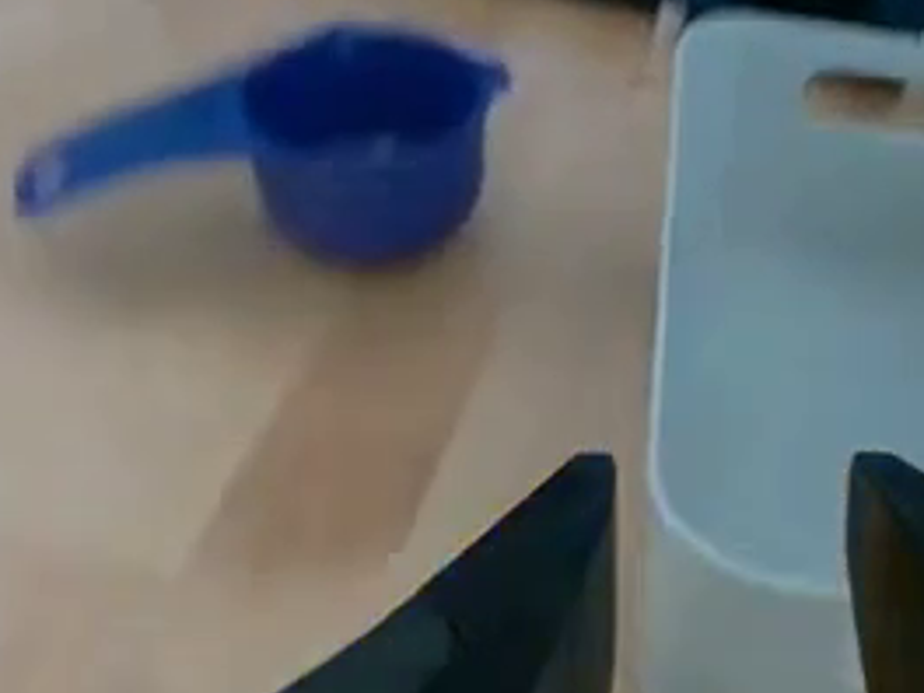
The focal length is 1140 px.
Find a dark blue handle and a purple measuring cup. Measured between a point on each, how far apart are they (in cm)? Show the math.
Dark blue handle: at (187, 127), depth ≈ 32.8 cm
Purple measuring cup: at (351, 113), depth ≈ 37.0 cm
Offset in the image plane ≈ 4.0 cm
Depth offset = 37.0 − 32.8 = 4.2 cm
Total distance = √(offset in the image plane² + depth offset²) = √(4.0² + 4.2²) = 5.8 cm
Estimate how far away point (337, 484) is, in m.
0.293
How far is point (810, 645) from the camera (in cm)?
20.4
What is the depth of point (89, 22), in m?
0.438
